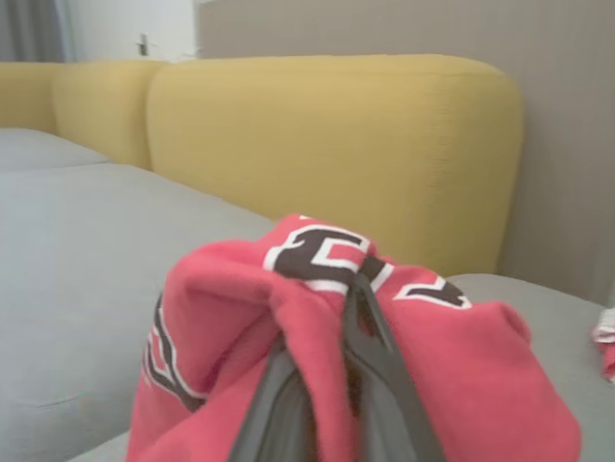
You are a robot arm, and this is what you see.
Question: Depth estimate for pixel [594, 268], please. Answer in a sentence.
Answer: Pixel [594, 268] appears at a camera distance of 77.1 cm.

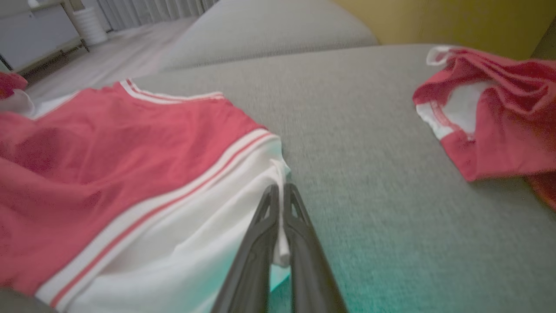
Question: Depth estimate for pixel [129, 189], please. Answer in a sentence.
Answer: Pixel [129, 189] appears at a camera distance of 13.1 cm.

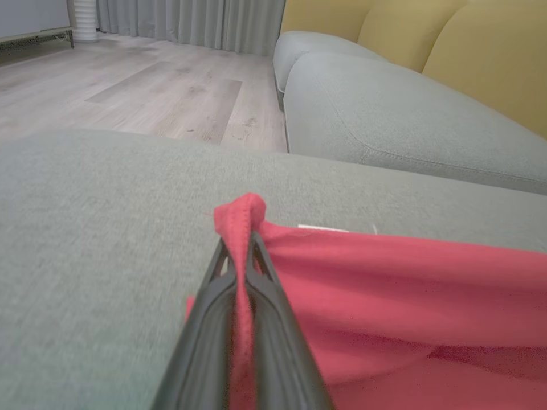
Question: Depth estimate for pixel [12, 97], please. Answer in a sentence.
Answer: Pixel [12, 97] appears at a camera distance of 114.8 cm.

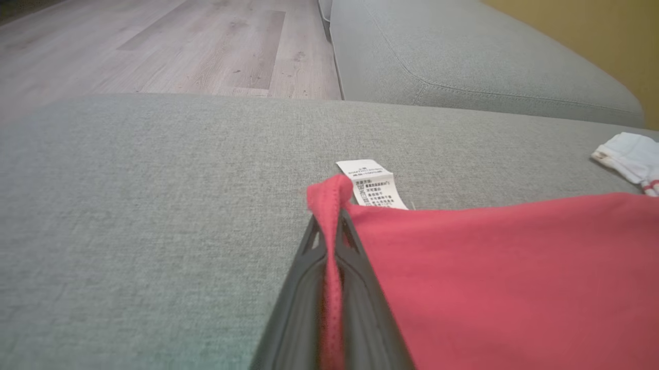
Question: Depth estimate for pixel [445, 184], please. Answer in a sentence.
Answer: Pixel [445, 184] appears at a camera distance of 16.2 cm.

